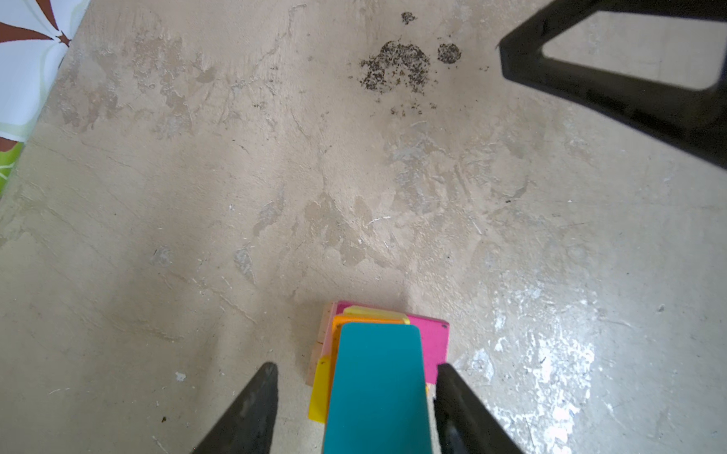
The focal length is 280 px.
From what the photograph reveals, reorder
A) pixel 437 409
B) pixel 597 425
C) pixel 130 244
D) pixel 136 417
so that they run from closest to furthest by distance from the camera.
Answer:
1. pixel 437 409
2. pixel 597 425
3. pixel 136 417
4. pixel 130 244

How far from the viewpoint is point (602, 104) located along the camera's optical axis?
0.316 ft

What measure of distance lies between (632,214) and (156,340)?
1.133 feet

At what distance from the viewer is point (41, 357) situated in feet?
0.704

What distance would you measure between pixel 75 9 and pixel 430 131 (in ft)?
1.348

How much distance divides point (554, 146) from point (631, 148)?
4.9 centimetres

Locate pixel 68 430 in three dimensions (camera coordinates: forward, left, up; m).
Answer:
(0.202, 0.216, -0.139)

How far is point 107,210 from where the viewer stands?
9.19 inches

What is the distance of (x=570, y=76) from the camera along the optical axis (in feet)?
0.332

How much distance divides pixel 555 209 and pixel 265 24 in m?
0.282

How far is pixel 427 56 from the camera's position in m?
0.230

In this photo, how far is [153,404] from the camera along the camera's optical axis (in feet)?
0.653

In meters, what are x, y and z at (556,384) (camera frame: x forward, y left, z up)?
(0.177, -0.118, -0.090)

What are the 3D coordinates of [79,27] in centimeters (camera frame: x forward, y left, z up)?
(28.0, 29.6, 19.4)

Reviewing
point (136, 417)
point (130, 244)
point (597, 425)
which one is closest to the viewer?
point (597, 425)

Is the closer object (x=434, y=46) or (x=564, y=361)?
(x=564, y=361)

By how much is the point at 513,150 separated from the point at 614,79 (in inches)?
4.60

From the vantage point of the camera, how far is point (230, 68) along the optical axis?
0.248m

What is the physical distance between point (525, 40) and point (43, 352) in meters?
0.367

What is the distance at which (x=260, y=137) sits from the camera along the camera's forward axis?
231 mm

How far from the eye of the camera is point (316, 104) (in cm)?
23.2

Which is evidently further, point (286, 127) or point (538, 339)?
point (286, 127)

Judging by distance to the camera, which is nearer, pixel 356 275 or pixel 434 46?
pixel 356 275
